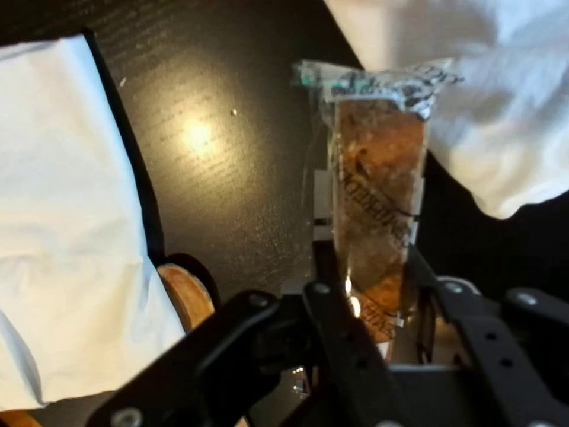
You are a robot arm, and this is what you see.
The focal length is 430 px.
1. How far is the surface at 220,304 from me, looking through this camera?
0.357 m
2. Which object has the greater depth, the surface at 66,42 or the surface at 523,338?
The surface at 66,42
3. camera to the surface at 223,124 distance pls
0.291 m
4. From where this photo was taken, how far away is the surface at 85,302?
0.333 m
5. From this vantage point, how far off is the surface at 85,318?
0.342 m
6. Let me know the depth of the surface at 79,335.
0.353 m
7. Straight-line distance, the surface at 223,124 to the surface at 66,42?
0.104 m
8. I'd like to know the distance between the surface at 79,335 and the surface at 523,338.
0.337 m
